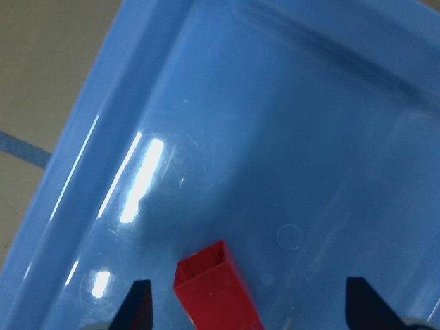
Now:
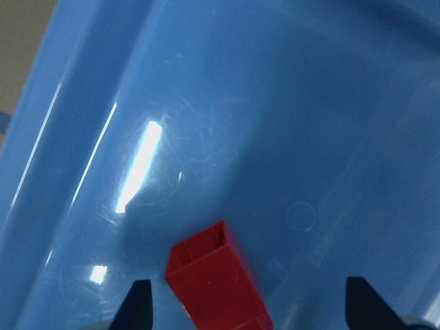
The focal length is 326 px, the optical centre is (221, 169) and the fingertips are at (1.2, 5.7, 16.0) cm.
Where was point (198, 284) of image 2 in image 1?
[201, 296]
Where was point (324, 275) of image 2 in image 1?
[312, 289]
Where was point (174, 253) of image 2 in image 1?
[181, 268]
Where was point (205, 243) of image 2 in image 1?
[207, 260]
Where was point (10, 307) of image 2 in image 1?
[35, 316]
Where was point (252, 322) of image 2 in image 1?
[247, 329]
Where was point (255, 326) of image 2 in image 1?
out of view
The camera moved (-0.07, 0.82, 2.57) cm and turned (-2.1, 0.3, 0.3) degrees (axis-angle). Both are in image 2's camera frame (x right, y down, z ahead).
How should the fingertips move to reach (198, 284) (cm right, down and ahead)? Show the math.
Match in image 1: (201, 296)
Lens distortion: small
With the camera's turn undone = (201, 296) rotated by (2.1, -0.3, -0.3) degrees = (200, 283)
Shift in x = 200 - 198 = 2 px, too small to triangulate
Depth ≈ 13.8 cm
Right of the camera = (x - centre x) * depth / focal length = (198 - 221) * 13.8 / 326 = -1.0 cm
Down from the camera = (y - centre y) * depth / focal length = (284 - 169) * 13.8 / 326 = 4.9 cm
From the fingertips = (right, down, depth) - fingertips = (-1.0, 4.9, 13.8) - (1.2, 5.7, 16.0) = (-2.2, -0.8, -2.2) cm
Between the fingers? maybe
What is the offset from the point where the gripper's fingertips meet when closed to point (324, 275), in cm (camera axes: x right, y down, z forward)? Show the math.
Match in image 1: (312, 289)
Lens distortion: small
With the camera's turn undone = (312, 289) rotated by (2.1, -0.3, -0.3) degrees = (310, 275)
Shift in x = 310 - 324 = -14 px
Pixels from centre = 310 - 221 = 89 px
Depth = (focal length * move right - pixels from centre * move ahead) / shift = (326 * (-0.07) - 89 * 2.57) / (-14) = (-22.82 - 228.73) / (-14) = -251.55 / (-14) = 18.0 cm
Right of the camera = (x - centre x) * depth / focal length = (324 - 221) * 18.0 / 326 = 5.7 cm
Down from the camera = (y - centre y) * depth / focal length = (275 - 169) * 18.0 / 326 = 5.9 cm
From the fingertips = (right, down, depth) - fingertips = (5.7, 5.9, 18.0) - (1.2, 5.7, 16.0) = (4.5, 0.2, 2.0) cm
Between the fingers? no
